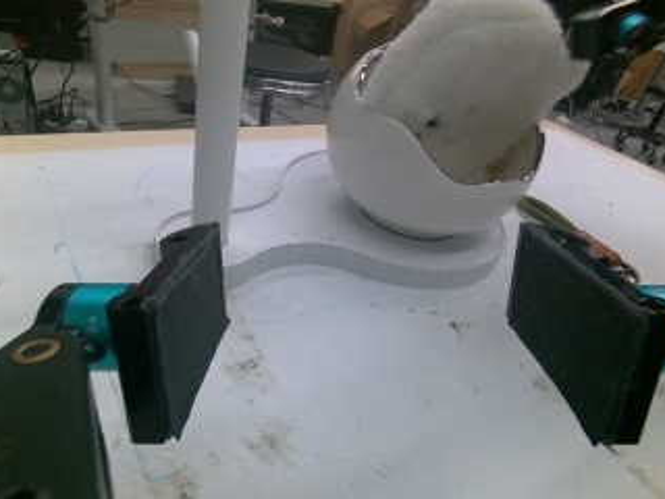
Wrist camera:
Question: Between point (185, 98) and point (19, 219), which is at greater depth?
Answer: Point (185, 98) is the more distant one.

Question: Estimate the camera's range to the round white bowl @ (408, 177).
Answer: The depth is 251 millimeters.

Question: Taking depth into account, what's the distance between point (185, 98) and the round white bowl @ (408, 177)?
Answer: I get 2167 millimeters.

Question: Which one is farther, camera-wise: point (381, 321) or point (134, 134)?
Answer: Point (134, 134) is deeper.

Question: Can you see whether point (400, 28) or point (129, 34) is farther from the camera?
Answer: Point (400, 28) lies farther out.

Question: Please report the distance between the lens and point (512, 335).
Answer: About 260 millimeters.

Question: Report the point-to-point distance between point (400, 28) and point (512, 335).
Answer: I'd say 2731 millimeters.

